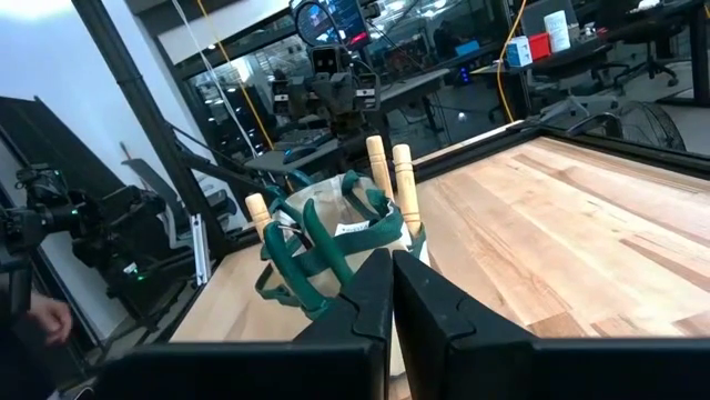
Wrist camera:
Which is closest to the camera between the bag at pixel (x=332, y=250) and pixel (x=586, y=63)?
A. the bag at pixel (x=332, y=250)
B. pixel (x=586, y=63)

A

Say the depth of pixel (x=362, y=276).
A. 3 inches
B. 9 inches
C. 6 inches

A

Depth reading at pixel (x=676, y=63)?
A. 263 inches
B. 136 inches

B

